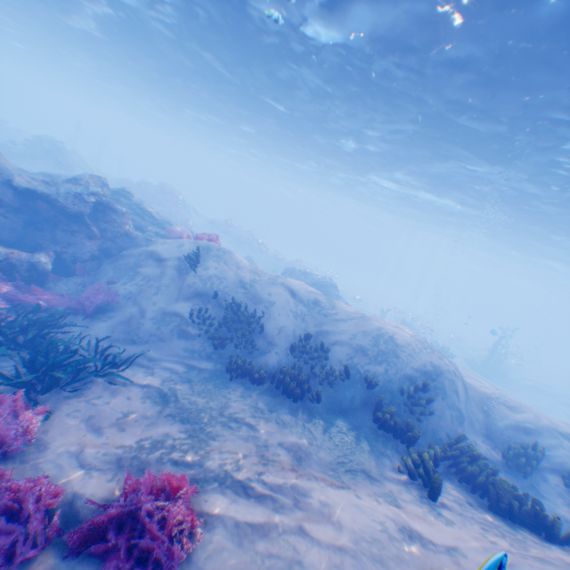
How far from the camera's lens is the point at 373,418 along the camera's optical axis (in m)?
7.90

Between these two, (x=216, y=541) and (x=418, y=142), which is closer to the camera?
(x=216, y=541)

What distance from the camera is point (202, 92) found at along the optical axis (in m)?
23.6

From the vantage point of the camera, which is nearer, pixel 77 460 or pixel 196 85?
pixel 77 460

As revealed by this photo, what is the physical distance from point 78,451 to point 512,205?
27.8 meters

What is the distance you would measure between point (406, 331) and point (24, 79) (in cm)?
8786

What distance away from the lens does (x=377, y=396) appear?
8.77 meters

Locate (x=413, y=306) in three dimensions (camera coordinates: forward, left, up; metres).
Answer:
(50.72, -22.90, -3.88)

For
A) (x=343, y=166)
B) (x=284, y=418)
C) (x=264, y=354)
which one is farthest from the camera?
(x=343, y=166)

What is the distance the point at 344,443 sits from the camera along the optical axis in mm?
6926

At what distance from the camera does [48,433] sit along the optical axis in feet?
18.0

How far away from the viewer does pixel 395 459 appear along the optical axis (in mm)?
6973

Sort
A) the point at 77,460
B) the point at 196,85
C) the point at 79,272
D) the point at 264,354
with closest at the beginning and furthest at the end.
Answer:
the point at 77,460
the point at 264,354
the point at 79,272
the point at 196,85

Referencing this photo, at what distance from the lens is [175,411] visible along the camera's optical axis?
6.86 meters

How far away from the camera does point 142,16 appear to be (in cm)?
1536

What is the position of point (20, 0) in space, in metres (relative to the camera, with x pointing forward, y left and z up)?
(19.70, 18.32, 19.67)

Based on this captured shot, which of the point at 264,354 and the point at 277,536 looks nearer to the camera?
the point at 277,536

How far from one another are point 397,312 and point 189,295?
103 feet

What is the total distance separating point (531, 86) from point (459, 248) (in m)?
50.2

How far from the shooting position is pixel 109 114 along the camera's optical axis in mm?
60688

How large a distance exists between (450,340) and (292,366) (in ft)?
107

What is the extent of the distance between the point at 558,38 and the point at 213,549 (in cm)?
1392

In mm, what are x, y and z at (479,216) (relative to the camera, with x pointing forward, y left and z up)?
(27641, -18873, 6608)
